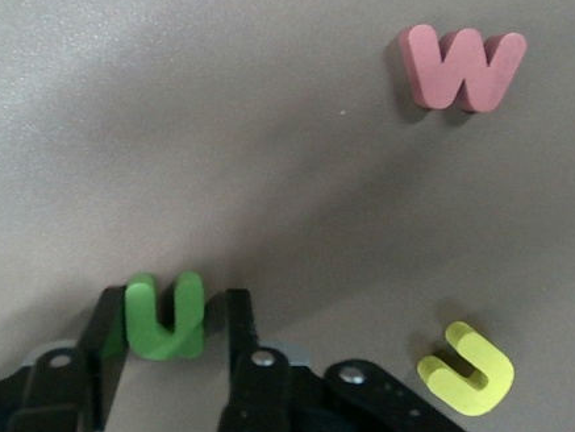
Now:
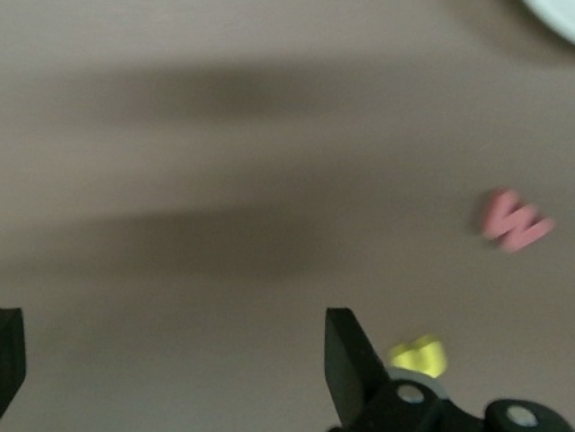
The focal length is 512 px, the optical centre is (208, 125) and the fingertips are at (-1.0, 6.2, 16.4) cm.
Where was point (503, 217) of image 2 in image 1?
[435, 71]
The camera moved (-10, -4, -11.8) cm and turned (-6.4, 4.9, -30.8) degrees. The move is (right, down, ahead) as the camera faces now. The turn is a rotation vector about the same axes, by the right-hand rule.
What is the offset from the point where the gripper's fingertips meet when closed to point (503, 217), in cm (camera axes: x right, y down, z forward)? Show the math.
Match in image 1: (435, 71)
Lens distortion: small
Corrected for the turn = (435, 71) rotated by (6.4, -4.9, 30.8) degrees = (398, 128)
Shift in x = 398 - 503 = -105 px
Pixels from centre = 398 - 208 = 190 px
Depth = (focal length * move right - pixels from centre * move ahead) / shift = (512 * (-10) - 190 * (-11.8)) / (-105) = (-5120 - (-2242)) / (-105) = -2878 / (-105) = 27.4 cm
Right of the camera: about 16.0 cm
Down from the camera: about 5.0 cm
Offset = (right, down, depth) - fingertips = (16.0, 5.0, 27.4) - (-1.0, 6.2, 16.4) = (17.0, -1.2, 11.0) cm
Is that point where the fingertips would close? no
